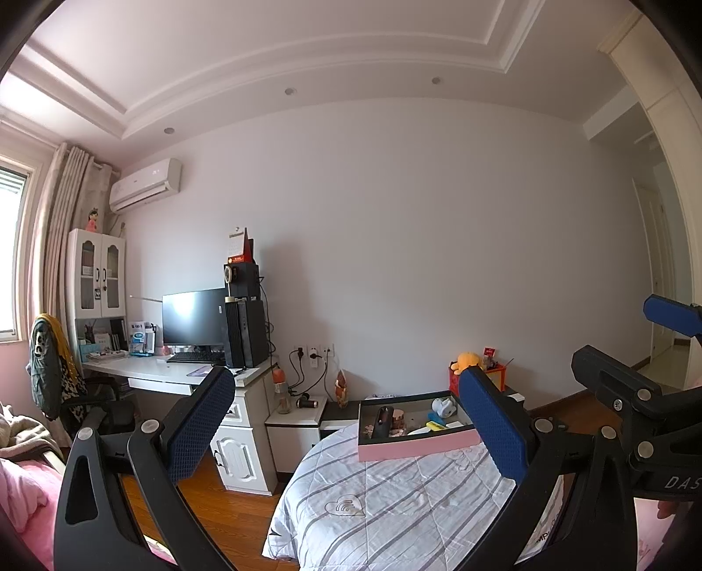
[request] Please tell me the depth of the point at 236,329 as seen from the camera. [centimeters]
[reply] Its depth is about 135.2 centimeters.
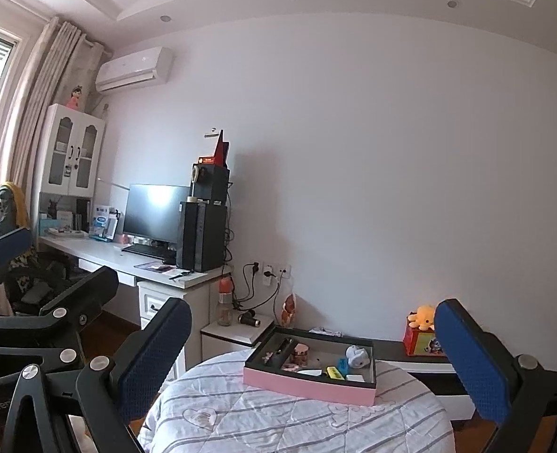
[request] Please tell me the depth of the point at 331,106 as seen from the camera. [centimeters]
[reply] Its depth is about 165.6 centimeters.
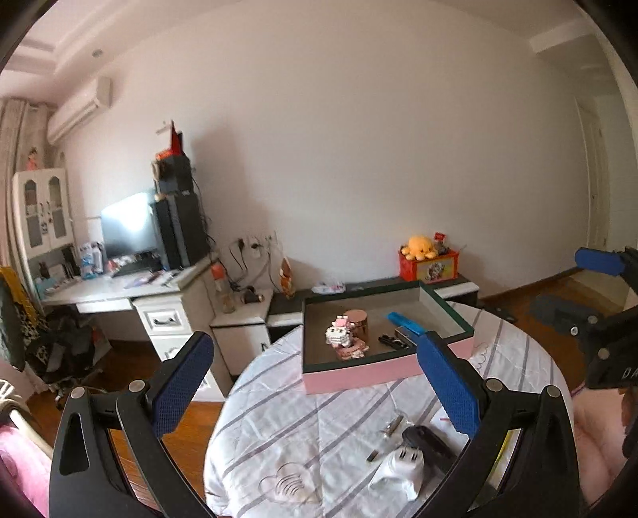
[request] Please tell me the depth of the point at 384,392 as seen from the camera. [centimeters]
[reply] Its depth is about 31.4 centimeters.
